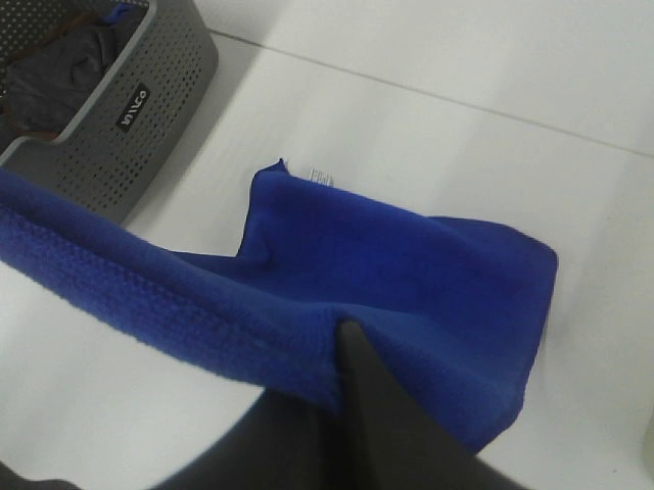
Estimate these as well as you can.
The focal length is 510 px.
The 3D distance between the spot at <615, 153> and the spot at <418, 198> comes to twenty centimetres.
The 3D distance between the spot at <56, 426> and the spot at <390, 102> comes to fifty centimetres.
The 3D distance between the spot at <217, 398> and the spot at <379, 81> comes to forty centimetres.
